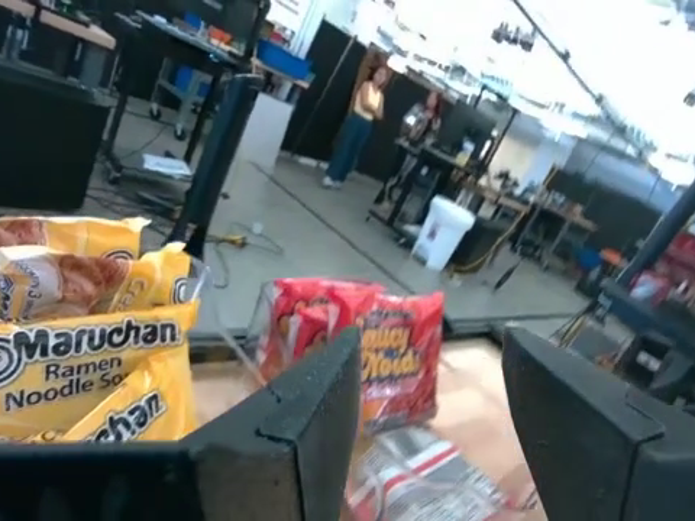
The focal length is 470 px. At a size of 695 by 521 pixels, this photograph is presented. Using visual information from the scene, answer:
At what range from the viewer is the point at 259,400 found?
0.072 metres

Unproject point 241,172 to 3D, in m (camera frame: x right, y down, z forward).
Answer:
(-0.982, -0.820, 4.505)

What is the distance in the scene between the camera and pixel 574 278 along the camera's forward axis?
182.09 inches

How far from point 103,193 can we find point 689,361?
2.911m

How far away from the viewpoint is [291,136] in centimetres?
537.8

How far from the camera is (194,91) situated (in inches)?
161.17

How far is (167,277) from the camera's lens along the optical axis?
301 millimetres

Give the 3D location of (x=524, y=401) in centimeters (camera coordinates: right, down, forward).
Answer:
(3.5, 2.8, 8.9)

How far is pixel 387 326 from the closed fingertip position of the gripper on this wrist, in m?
0.272

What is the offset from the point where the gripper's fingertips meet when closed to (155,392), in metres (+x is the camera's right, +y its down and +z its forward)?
(-0.118, 0.048, 0.141)

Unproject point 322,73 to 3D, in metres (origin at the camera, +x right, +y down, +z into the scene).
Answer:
(-0.262, -2.032, 5.135)

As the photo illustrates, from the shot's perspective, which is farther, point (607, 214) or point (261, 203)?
point (607, 214)

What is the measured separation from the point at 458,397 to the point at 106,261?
1.443 feet

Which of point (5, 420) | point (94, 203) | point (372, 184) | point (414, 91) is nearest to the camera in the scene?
point (5, 420)

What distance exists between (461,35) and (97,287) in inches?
209.87

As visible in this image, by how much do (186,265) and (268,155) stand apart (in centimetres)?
490.0

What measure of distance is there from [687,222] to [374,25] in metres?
4.979

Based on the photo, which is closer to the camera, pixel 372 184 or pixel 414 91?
pixel 414 91

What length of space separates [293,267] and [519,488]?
8.670 ft

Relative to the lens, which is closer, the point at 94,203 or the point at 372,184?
the point at 94,203

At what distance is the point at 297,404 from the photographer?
0.069 meters

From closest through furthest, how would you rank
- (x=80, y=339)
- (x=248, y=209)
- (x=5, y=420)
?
(x=5, y=420)
(x=80, y=339)
(x=248, y=209)

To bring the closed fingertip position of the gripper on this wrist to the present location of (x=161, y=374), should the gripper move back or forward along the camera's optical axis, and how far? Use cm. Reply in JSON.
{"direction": "forward", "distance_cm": 15.2}

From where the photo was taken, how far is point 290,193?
4.674 metres

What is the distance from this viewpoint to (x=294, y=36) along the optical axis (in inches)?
192.49

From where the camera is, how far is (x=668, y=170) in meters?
4.035

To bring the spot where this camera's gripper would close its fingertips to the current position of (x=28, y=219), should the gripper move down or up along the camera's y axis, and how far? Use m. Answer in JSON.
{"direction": "up", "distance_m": 0.043}
